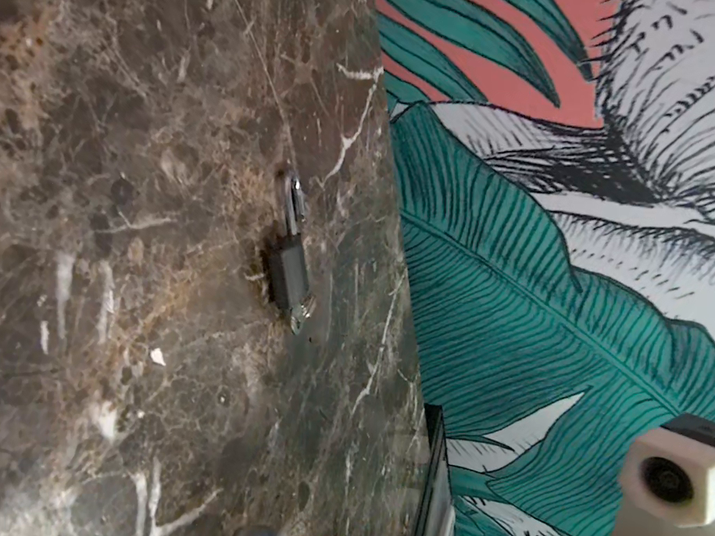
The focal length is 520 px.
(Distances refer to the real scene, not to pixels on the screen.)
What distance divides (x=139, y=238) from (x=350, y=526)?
0.279 meters

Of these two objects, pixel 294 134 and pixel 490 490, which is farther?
pixel 490 490

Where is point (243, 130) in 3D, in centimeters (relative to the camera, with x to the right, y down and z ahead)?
(-5.4, -5.9, 24.2)

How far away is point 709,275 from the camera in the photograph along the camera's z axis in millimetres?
559

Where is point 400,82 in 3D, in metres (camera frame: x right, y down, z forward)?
(0.036, -0.167, 0.550)

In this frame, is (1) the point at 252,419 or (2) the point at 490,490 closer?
(1) the point at 252,419

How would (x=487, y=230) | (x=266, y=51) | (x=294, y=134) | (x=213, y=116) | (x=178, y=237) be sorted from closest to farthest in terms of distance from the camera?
(x=178, y=237), (x=213, y=116), (x=266, y=51), (x=294, y=134), (x=487, y=230)

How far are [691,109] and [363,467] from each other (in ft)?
1.268

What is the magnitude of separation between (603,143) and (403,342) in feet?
0.791

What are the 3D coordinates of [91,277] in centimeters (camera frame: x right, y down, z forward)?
(-8.1, 0.2, 14.8)

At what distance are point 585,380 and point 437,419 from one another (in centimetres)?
17.1

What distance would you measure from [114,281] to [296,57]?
7.39 inches

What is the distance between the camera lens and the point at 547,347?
632 millimetres

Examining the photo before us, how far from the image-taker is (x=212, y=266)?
0.704 ft

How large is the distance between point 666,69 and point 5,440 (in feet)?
1.773

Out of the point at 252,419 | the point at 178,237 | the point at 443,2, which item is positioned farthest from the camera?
the point at 443,2

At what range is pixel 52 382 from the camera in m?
0.132

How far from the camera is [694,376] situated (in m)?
0.606

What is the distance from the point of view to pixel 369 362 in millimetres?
418

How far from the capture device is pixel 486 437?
711mm

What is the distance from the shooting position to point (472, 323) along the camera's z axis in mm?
642

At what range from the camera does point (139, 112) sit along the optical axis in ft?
0.573

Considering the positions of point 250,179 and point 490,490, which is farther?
point 490,490
